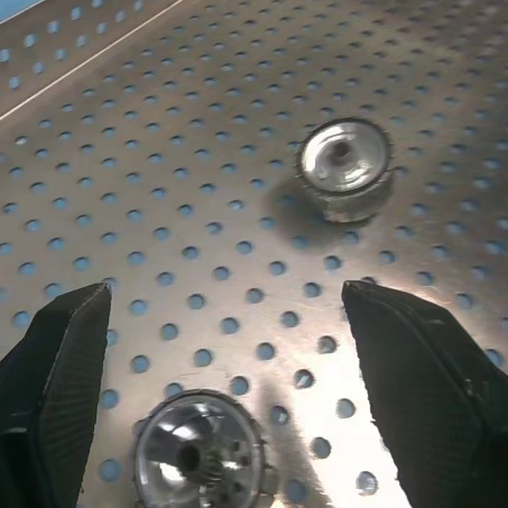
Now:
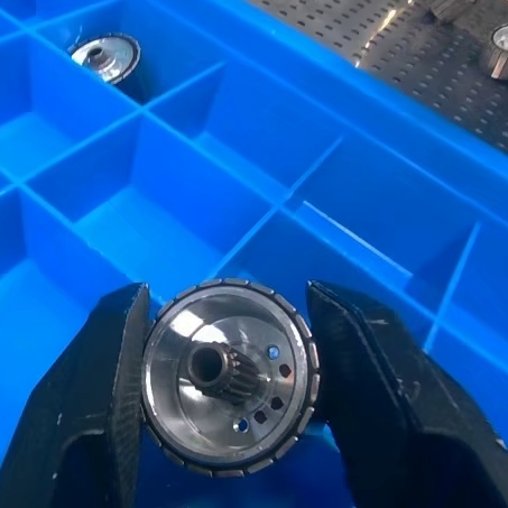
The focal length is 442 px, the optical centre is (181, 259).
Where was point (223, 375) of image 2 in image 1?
on the gripper
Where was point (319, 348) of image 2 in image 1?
on the gripper
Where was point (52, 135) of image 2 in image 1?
out of view
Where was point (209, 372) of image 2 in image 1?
on the gripper
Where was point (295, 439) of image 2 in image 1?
on the gripper
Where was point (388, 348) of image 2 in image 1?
on the gripper
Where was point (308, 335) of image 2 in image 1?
on the gripper
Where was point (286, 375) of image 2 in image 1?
moved
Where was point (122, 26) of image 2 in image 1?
out of view
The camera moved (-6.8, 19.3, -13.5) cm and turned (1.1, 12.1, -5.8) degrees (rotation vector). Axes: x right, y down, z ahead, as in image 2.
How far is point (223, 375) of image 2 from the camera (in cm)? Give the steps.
Same point in image 1: it moves with the camera, so can't triangulate
Depth ≈ 8.5 cm
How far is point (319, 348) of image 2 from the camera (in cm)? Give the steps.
Same point in image 1: it moves with the camera, so can't triangulate
Depth ≈ 9.7 cm
